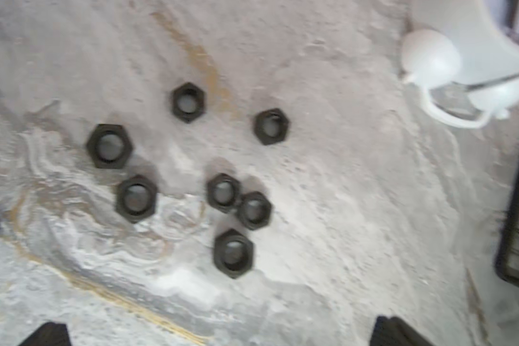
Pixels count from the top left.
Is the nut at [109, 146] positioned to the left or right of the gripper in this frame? Looks like left.
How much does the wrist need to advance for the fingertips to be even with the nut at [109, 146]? Approx. 8.3 centimetres.
